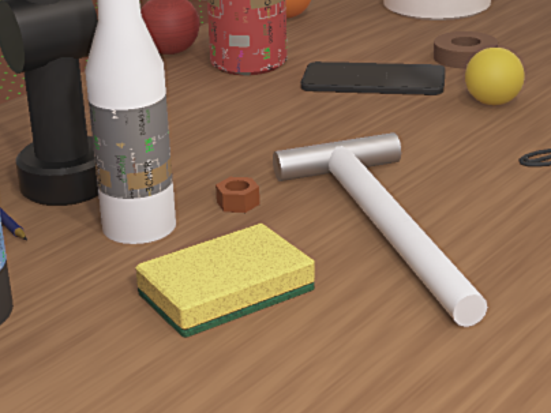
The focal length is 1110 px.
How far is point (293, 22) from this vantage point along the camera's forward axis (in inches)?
53.60

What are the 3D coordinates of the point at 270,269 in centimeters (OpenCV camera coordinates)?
(-0.3, 4.4, 79.2)

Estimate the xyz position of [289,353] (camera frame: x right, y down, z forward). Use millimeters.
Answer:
(9, 97, 744)

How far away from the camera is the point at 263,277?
783 mm

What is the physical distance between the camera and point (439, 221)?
89.9 cm

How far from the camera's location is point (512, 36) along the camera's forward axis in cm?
128.8

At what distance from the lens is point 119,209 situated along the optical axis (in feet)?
2.850

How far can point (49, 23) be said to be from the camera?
87.6 cm

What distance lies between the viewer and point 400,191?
37.32 inches

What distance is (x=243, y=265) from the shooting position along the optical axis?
0.798 m

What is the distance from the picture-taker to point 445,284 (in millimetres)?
773
